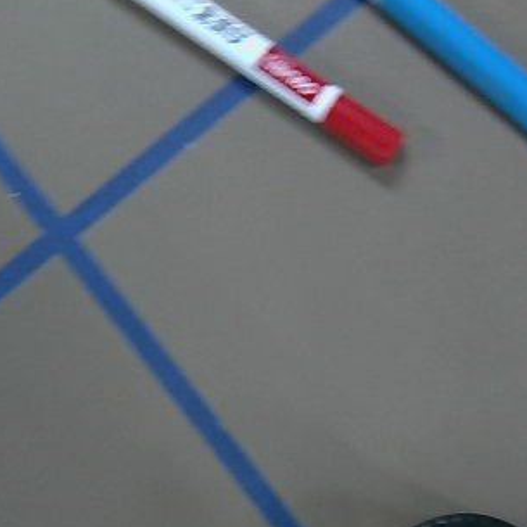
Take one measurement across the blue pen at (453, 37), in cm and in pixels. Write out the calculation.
Actual size ~ 1.5 cm
Opposite edges: (438, 56), (465, 23)
Apparent size = sqrt((465 - 438)**2 + (56 - 23)**2) = 43 px
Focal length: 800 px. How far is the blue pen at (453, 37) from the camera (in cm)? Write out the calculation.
Distance from the camera = focal length * actual size / apparent size = 800 * 1.5 / 43 = 27.9 cm
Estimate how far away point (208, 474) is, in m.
0.322
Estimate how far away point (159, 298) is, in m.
0.323
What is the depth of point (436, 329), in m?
0.318
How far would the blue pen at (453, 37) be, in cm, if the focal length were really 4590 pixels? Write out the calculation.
Distance from the camera = focal length * actual size / apparent size = 4590 * 1.5 / 43 = 160.1 cm
